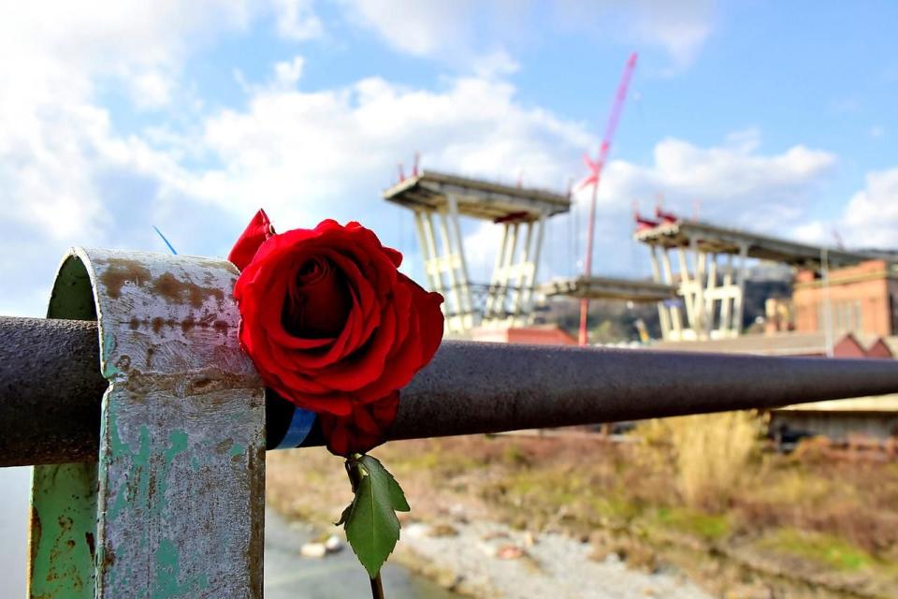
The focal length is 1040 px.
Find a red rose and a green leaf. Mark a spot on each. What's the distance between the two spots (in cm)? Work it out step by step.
Red rose: pixel (333, 323), depth ≈ 39.4 cm
Green leaf: pixel (373, 514), depth ≈ 39.4 cm
Offset in the image plane ≈ 7.4 cm
Depth offset = 39.4 − 39.4 = 0.0 cm
Straight-line distance = √(offset in the image plane² + depth offset²) = √(7.4² + 0.0²) = 7.4 cm
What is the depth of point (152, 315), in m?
0.367
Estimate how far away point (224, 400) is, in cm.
37.3
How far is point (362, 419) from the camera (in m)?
0.407
